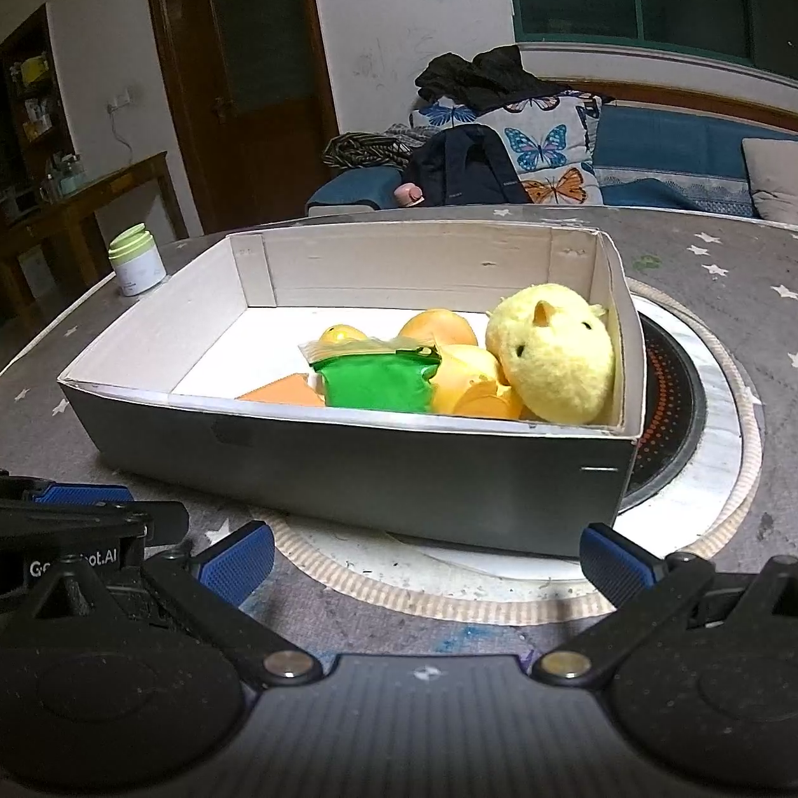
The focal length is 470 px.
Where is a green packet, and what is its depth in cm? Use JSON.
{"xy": [371, 374], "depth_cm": 18.9}
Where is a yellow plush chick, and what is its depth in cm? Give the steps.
Location: (548, 340)
Endpoints: (510, 384), (604, 325)
Size in the image = sqrt((604 - 510)**2 + (384 - 325)**2) = 111 px
Physical size ~ 4.6 cm
Depth = focal length * physical size / size in the image = 470 * 4.6 / 111 = 19.5 cm
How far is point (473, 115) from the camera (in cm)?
136.1
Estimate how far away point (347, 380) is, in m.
0.191
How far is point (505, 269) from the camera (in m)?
0.300
